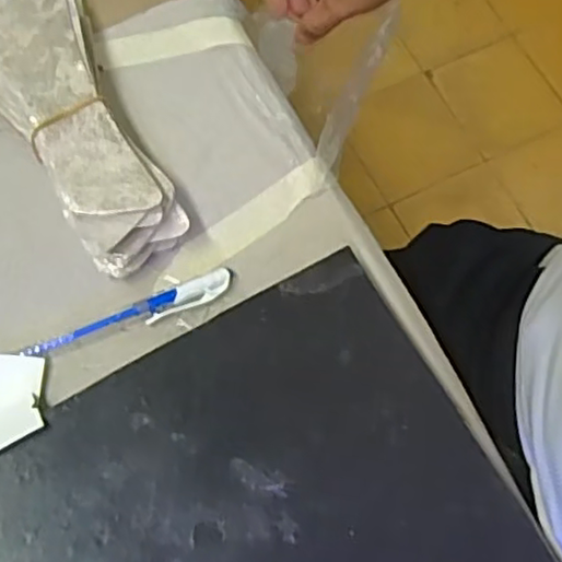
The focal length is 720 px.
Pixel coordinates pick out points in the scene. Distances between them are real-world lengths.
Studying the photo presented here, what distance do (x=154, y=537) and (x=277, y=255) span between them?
0.15 metres

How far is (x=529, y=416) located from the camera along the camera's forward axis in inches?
14.71

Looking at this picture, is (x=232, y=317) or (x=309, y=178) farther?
(x=309, y=178)

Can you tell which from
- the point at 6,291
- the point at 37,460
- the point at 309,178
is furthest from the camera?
the point at 309,178

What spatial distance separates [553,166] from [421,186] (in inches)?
8.95

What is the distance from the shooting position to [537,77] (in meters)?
1.37

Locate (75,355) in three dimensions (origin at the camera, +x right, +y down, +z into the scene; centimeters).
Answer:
(-10.2, 3.7, 35.7)

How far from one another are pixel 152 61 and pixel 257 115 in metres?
0.07

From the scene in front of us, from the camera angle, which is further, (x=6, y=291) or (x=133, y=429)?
(x=6, y=291)

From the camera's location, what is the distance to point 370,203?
1.22 metres

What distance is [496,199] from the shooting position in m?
1.23

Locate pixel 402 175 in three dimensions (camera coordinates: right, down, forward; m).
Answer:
(0.212, -0.186, 1.271)

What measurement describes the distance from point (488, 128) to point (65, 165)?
1132mm

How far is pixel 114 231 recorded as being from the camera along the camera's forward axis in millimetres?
339

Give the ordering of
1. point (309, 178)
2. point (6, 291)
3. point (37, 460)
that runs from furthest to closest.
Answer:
point (309, 178) > point (6, 291) > point (37, 460)

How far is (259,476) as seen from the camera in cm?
33.1

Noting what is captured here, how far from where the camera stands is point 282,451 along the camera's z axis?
0.34m

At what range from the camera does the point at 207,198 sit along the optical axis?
390 millimetres

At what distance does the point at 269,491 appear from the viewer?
32.9 cm

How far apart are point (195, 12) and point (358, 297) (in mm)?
198

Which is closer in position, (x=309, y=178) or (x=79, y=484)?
(x=79, y=484)

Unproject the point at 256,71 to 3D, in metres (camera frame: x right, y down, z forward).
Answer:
(-0.014, -0.122, 0.414)

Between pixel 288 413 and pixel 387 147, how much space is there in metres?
1.01
